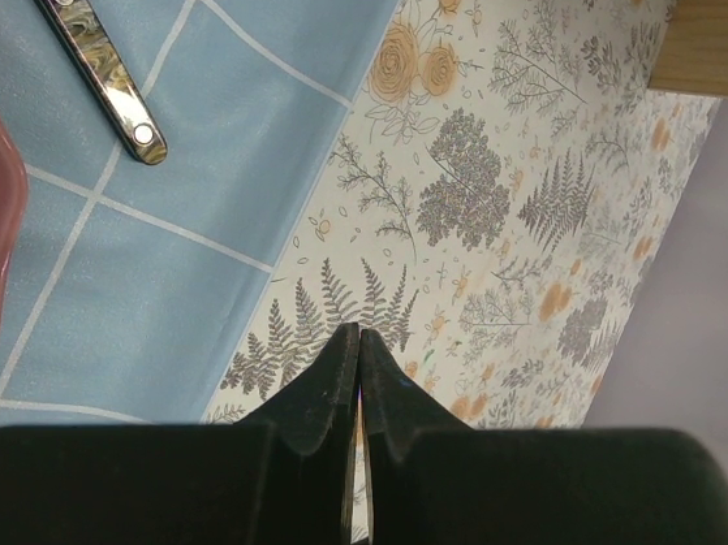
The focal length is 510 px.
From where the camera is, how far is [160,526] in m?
0.03

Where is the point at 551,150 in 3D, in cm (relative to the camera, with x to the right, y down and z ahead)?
(15.8, -10.3, 43.1)

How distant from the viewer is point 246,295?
227 millimetres

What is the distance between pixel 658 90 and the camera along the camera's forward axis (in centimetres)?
54.2

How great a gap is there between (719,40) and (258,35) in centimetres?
50.8

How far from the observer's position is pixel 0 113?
0.15 m

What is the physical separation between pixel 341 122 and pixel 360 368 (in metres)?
0.15

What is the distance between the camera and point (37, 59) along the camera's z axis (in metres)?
0.15

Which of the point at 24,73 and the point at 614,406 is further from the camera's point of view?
the point at 614,406

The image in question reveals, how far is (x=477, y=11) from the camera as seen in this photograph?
0.30 metres

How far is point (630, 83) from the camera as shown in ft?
1.67

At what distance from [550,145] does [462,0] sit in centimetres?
17.6

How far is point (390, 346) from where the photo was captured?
0.36 metres

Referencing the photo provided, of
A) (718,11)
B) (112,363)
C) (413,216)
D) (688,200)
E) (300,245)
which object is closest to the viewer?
(112,363)

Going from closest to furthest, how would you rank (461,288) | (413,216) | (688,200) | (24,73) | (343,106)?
(24,73)
(343,106)
(413,216)
(461,288)
(688,200)

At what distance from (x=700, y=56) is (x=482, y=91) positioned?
33.1 cm

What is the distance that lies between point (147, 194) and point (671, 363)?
2.906ft

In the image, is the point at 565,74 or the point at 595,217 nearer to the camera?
the point at 565,74

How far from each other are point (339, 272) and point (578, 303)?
43.4cm

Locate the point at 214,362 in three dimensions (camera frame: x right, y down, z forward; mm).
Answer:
(-67, 40, 228)

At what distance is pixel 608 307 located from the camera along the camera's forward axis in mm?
725

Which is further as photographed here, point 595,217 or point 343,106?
point 595,217

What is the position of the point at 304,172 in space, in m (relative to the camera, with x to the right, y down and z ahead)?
(-0.027, -0.045, 0.229)
